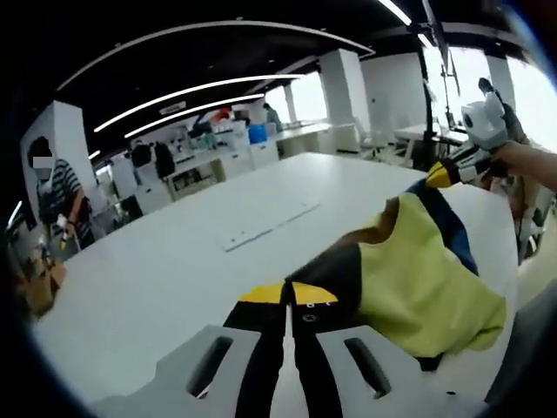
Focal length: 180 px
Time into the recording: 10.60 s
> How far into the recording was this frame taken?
10.60 s
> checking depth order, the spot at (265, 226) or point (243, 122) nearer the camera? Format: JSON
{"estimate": "spot at (265, 226)"}
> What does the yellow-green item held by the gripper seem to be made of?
Soft fabric
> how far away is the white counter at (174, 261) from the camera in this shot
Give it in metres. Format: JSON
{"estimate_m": 0.396}
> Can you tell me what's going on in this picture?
A gripper with yellow-and-black tips holds a yellow-green and dark garment over a white table, while another gripper holds it at the far side, in a large room with people in the background.
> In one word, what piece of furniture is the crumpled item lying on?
Table
